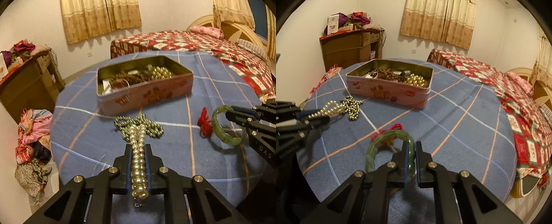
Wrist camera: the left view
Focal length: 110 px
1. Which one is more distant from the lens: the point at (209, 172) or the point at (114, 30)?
the point at (114, 30)
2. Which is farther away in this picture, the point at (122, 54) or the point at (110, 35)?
the point at (110, 35)
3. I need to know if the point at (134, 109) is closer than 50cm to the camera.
yes
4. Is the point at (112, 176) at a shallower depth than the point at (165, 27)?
yes
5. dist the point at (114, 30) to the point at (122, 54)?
125.2cm
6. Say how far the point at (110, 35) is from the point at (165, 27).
143.8cm
